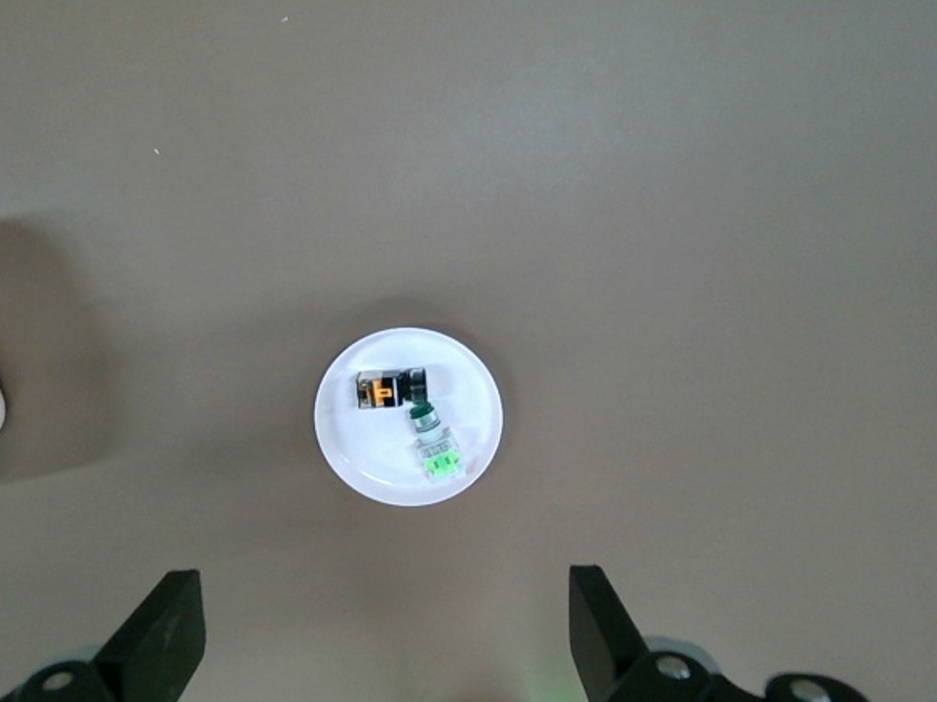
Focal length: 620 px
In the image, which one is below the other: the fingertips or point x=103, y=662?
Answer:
Point x=103, y=662.
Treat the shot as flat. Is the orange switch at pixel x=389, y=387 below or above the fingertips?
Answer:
Above.
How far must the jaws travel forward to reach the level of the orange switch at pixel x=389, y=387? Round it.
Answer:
Roughly 17 in.
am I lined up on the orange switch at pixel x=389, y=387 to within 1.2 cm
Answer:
No.
